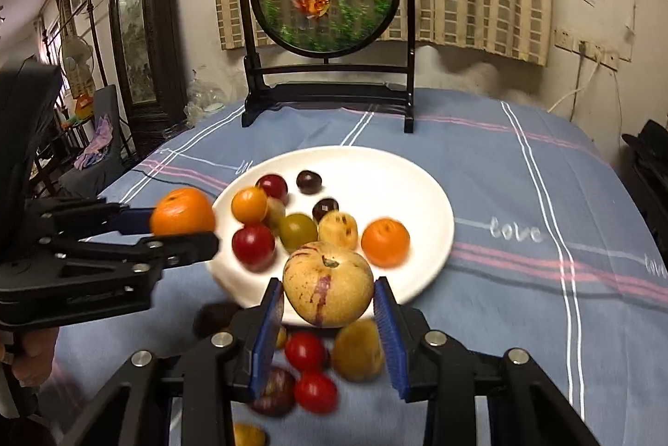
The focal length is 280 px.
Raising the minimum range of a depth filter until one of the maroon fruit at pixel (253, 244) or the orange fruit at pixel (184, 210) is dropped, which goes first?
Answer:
the orange fruit
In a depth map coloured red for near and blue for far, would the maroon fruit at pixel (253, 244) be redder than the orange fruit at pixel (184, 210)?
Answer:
no
